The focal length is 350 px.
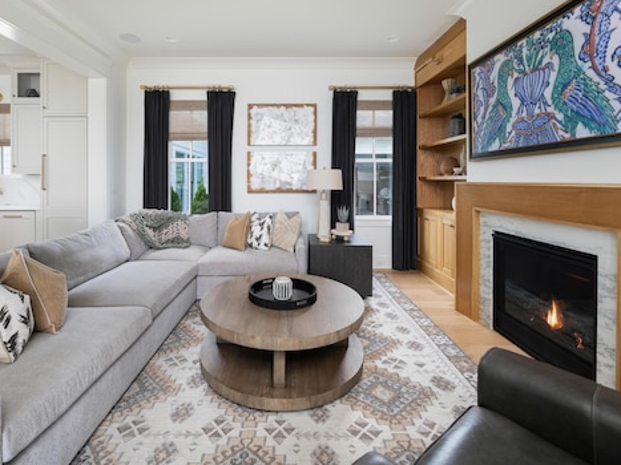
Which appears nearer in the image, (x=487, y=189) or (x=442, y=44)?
(x=487, y=189)

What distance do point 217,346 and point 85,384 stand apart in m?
0.90

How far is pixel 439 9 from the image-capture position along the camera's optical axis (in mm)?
3222

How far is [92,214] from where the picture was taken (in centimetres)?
401

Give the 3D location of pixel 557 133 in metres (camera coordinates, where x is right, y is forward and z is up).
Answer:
(1.44, 2.14, 0.59)

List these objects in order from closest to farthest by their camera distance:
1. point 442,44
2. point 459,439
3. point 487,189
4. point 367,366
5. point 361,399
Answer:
point 459,439 → point 361,399 → point 367,366 → point 487,189 → point 442,44

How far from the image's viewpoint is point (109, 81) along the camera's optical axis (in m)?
3.89

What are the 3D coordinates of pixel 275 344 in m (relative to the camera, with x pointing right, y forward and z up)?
(-0.18, 1.71, -0.54)

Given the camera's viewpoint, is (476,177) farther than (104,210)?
No

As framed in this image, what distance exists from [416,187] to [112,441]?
410cm

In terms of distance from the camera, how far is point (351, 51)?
4.15 m

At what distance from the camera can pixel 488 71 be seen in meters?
2.77

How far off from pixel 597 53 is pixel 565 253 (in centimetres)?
111

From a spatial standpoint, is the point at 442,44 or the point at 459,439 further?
the point at 442,44

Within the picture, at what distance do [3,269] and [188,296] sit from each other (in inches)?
57.8

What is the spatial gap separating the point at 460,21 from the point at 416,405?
11.2ft

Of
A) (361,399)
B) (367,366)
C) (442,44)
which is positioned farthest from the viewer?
(442,44)

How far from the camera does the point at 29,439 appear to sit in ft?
3.71

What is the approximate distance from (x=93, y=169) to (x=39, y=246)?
6.87 feet

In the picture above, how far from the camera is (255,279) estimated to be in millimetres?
2688

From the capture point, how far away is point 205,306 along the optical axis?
208cm

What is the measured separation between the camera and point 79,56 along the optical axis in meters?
3.32

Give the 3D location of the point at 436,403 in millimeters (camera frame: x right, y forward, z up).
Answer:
(655, 1963, -897)
